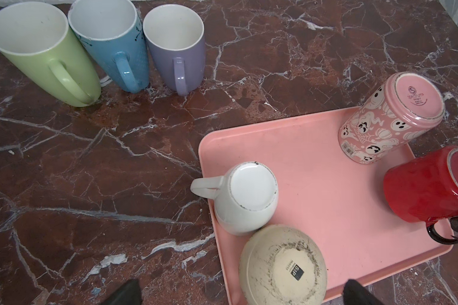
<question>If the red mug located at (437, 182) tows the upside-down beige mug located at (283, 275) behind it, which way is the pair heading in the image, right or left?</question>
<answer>Right.</answer>
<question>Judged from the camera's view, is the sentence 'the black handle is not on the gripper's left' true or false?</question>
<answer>True.</answer>
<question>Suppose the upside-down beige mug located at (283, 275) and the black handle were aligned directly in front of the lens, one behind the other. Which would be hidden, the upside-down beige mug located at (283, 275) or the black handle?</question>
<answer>The black handle.</answer>
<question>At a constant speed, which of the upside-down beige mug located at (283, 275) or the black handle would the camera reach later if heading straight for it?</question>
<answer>The black handle.</answer>
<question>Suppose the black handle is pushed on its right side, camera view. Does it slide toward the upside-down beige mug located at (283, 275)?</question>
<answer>Yes.</answer>
